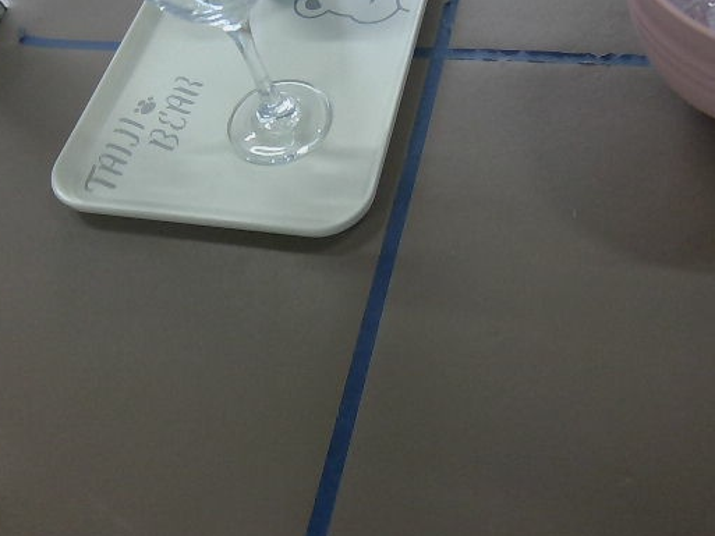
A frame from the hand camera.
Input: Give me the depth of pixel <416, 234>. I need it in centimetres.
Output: about 35.5 centimetres
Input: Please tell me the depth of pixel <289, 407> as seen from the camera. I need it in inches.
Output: about 12.9 inches
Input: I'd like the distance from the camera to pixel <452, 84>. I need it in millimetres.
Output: about 399 millimetres
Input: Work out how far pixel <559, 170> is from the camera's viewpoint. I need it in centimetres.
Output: about 35.9 centimetres
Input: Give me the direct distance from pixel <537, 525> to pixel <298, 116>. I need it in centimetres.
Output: about 27.2 centimetres
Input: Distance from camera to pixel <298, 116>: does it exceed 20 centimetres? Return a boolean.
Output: true
